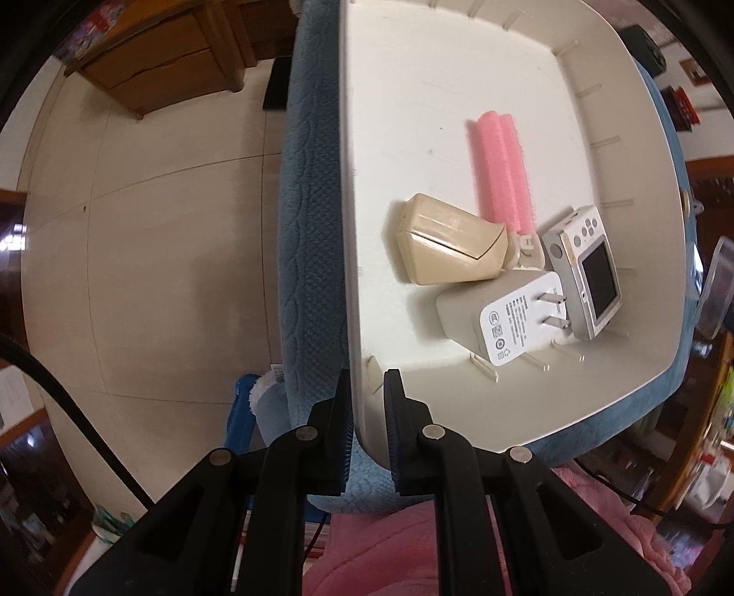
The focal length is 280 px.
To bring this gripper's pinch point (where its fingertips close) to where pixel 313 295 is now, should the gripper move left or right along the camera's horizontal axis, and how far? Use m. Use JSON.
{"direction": "left", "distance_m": 0.029}

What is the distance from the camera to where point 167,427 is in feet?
2.512

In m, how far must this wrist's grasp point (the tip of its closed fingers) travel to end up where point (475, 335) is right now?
0.056

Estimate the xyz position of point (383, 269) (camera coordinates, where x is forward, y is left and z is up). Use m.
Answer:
(0.157, -0.009, 0.021)

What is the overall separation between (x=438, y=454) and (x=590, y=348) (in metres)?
0.180

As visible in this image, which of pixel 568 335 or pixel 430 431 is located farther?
pixel 568 335

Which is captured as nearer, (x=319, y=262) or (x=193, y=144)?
(x=319, y=262)

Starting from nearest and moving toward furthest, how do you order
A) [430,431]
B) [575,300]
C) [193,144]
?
1. [430,431]
2. [575,300]
3. [193,144]

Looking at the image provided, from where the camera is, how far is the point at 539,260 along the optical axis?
148 millimetres

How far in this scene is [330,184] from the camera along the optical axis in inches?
5.62

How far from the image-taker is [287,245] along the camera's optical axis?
0.149m

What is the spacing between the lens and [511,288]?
12.2 cm

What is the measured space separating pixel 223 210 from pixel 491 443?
868mm

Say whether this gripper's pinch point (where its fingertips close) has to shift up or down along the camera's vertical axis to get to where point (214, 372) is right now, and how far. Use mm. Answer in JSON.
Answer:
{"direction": "down", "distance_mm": 168}

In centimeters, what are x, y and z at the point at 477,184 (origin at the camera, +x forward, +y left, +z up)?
(15.7, -7.0, 7.8)

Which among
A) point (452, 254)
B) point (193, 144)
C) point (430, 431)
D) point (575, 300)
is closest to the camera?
point (430, 431)

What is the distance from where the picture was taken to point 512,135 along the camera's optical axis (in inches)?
5.66

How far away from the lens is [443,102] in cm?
14.8

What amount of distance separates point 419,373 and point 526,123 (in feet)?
0.651

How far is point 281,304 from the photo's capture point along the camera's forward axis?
154 mm

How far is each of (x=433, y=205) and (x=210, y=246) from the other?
2.605 ft

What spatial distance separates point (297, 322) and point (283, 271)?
0.030 meters

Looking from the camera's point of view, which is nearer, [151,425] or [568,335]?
[568,335]

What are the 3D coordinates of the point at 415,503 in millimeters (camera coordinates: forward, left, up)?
(176, -37, -151)

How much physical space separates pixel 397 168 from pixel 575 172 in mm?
153

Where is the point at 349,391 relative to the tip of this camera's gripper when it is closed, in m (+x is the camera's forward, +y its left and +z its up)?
(-0.031, 0.006, 0.004)

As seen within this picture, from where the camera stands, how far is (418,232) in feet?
0.443
